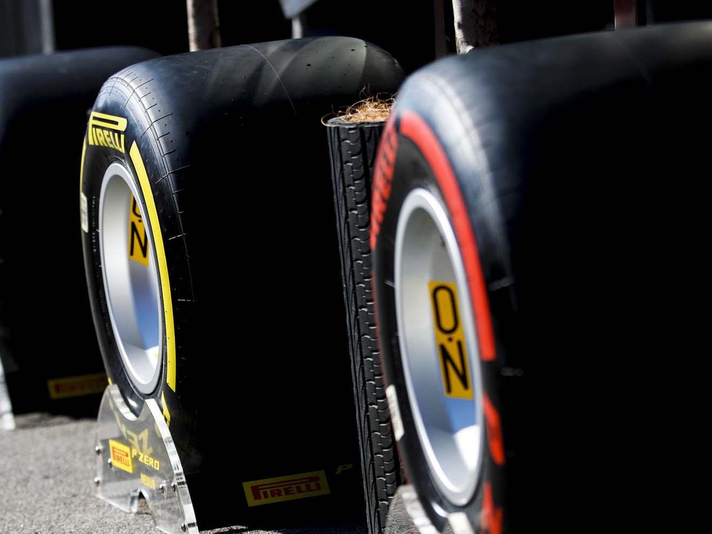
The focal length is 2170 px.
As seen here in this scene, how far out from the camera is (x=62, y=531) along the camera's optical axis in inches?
234

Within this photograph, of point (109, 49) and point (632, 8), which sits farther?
point (109, 49)

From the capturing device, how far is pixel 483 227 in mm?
3336

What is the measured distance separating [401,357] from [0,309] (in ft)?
12.0

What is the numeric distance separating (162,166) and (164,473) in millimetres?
900

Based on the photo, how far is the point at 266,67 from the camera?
547cm

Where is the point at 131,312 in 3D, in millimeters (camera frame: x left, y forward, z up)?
(659, 6357, -134)

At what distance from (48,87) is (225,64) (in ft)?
6.93

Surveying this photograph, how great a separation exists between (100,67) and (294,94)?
2.42 metres

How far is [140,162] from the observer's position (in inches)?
213

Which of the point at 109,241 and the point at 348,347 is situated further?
the point at 109,241

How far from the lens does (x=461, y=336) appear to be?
13.1 ft

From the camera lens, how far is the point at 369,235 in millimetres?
4608

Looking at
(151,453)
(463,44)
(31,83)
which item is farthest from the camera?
(31,83)

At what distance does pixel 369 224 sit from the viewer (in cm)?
463

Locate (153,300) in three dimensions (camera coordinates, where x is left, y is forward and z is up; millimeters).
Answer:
(599, 6390, -99)

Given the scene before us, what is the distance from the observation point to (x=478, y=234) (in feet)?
11.0

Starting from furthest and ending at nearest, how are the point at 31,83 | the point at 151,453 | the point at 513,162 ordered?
the point at 31,83 → the point at 151,453 → the point at 513,162

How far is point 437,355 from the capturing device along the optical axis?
13.6ft

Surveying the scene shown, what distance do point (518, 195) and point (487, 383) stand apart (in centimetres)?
32

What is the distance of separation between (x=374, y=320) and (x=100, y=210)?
1.68 m

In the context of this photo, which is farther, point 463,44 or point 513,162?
point 463,44

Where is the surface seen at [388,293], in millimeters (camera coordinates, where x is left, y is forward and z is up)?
(-64, 4268, -52)
